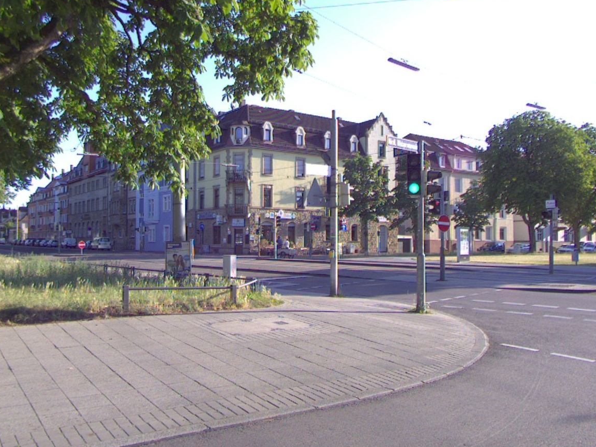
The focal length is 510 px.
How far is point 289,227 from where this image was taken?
58.7m

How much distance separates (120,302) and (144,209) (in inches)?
2571

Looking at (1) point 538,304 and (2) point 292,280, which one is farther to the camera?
(2) point 292,280

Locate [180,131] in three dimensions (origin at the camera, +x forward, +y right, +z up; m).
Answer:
(11.33, -2.69, 2.00)

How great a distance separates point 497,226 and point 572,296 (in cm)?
7435

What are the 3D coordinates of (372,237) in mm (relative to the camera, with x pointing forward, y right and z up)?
(66086, 9266, -1696)

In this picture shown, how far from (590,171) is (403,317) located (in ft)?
224

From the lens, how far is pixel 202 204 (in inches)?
2304

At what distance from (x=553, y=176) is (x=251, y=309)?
56990mm

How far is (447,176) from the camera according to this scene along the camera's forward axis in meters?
75.5

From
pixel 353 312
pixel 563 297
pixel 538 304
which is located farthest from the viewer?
pixel 563 297

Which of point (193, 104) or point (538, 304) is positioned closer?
point (193, 104)

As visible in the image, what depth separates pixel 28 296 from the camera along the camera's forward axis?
812 cm

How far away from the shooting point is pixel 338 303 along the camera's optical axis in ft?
34.6

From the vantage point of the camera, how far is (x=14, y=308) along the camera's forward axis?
23.0ft

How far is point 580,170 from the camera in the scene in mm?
57936

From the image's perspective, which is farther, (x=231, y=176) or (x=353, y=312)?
(x=231, y=176)

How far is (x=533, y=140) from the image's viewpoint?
2412 inches

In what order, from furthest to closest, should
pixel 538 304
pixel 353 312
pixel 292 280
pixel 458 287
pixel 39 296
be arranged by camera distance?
pixel 292 280
pixel 458 287
pixel 538 304
pixel 353 312
pixel 39 296

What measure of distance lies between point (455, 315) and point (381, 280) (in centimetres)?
761

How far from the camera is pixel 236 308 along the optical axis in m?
8.63

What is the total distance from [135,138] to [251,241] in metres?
44.3

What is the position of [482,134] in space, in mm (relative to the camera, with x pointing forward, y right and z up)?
(63460, 21654, 10126)
